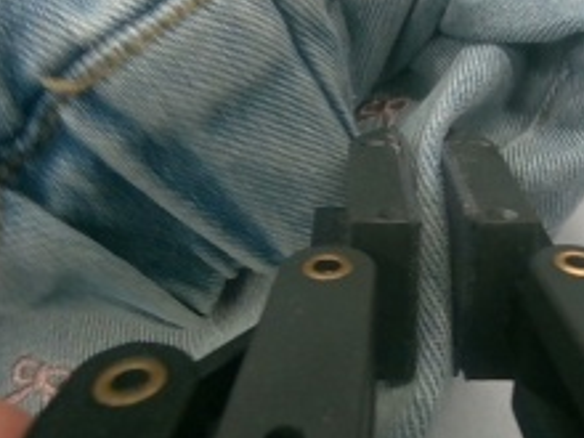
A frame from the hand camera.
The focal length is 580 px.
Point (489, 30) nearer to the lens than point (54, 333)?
Yes
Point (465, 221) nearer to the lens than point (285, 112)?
Yes
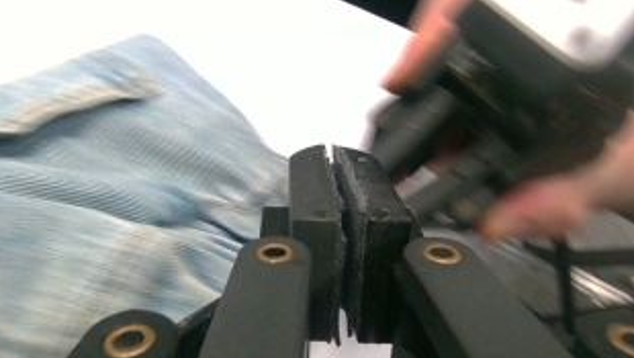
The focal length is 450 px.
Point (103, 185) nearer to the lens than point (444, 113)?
No
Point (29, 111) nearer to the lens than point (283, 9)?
Yes
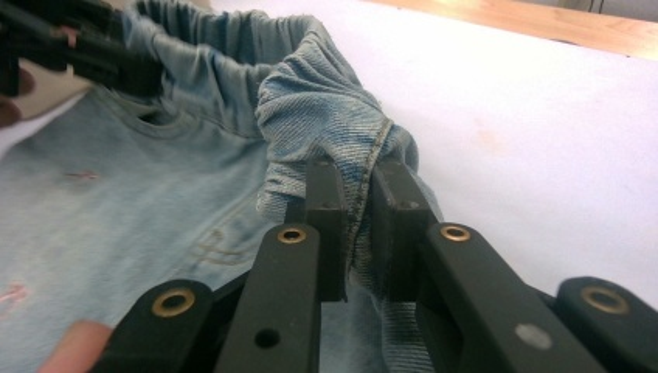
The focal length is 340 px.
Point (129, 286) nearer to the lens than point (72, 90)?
Yes
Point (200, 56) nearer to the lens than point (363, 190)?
No
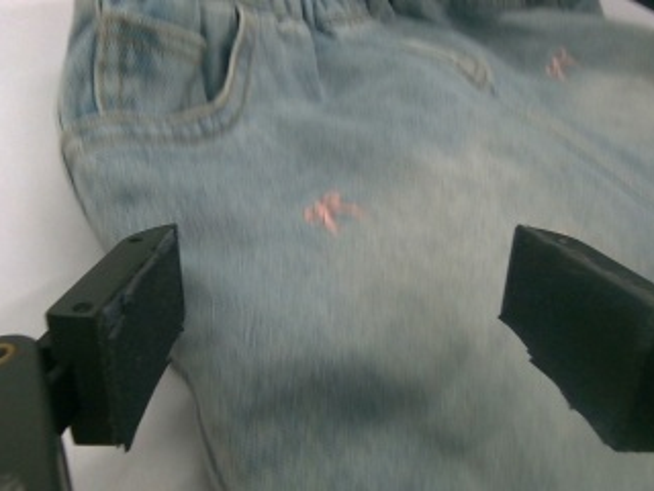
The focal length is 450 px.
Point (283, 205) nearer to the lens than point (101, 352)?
No
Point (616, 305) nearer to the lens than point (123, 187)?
Yes
